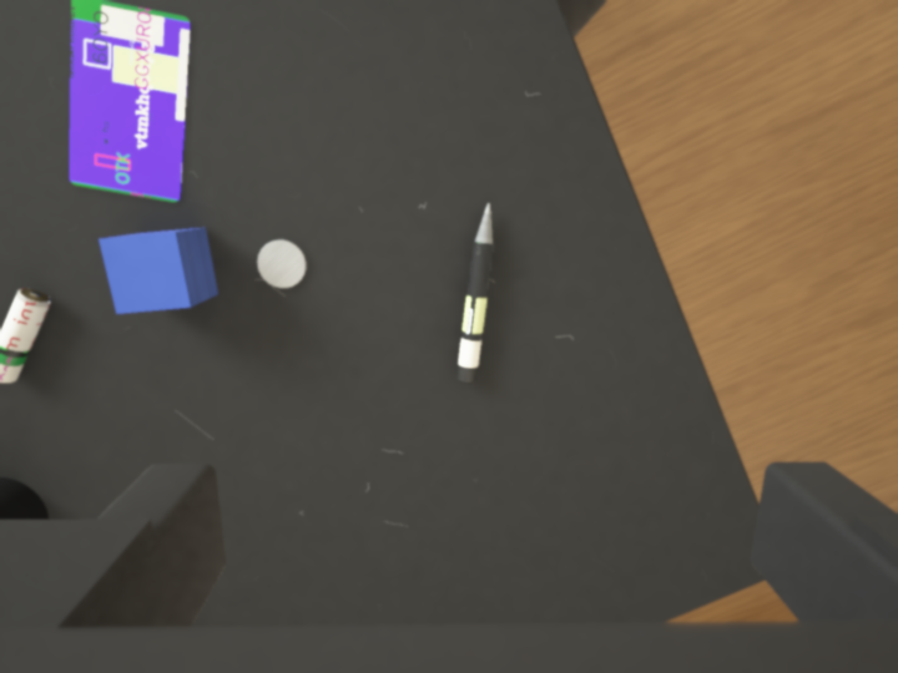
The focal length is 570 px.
> Is the surface at x=516, y=572 within a radius of 0.6 metres around the gripper fingertips?
yes
> can u tell if the card is left or right of gripper
left
> what in-plane offset gets the end effector aligned with the block in the wrist cam view
left: 0.138 metres, up: 0.022 metres
> distance gripper fingertips→the coin?
0.221 metres
> How far are the fingers' ends from the pen?
0.192 metres
